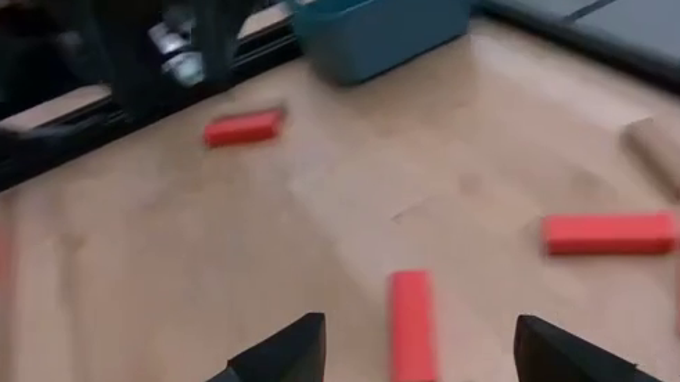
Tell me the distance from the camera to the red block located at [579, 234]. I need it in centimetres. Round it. 28
